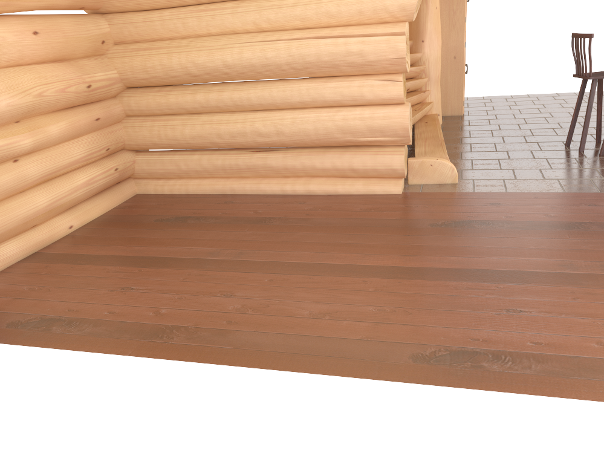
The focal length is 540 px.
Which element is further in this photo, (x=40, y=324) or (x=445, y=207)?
(x=445, y=207)

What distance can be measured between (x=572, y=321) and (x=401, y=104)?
9.24 feet

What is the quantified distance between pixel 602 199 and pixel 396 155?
6.21ft

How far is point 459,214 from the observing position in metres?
4.76

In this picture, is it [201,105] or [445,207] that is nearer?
[445,207]

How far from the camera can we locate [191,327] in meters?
3.35

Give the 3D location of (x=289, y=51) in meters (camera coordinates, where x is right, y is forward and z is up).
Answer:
(-0.12, 5.15, 1.68)

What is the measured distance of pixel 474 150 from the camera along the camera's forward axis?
6770 millimetres

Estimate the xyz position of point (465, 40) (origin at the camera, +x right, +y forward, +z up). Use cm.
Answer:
(262, 859, 298)

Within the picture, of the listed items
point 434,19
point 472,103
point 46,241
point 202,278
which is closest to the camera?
point 202,278

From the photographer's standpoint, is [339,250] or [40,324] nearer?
[40,324]

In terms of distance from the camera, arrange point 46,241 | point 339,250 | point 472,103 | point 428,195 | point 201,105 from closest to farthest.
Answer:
point 339,250 → point 46,241 → point 428,195 → point 201,105 → point 472,103

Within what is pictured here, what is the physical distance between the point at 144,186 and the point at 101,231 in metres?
1.20

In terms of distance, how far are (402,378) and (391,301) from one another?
0.79 meters

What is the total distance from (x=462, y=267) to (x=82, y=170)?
3831 millimetres

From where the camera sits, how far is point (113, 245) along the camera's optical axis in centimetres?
477

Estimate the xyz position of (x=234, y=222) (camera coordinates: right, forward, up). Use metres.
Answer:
(-0.64, 5.06, 0.03)

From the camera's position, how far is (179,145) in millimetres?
5941

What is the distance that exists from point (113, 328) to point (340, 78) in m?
3.22

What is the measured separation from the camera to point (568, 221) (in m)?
4.41

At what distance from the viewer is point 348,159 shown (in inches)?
216

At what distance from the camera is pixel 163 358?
306cm

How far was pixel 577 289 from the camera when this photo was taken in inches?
133
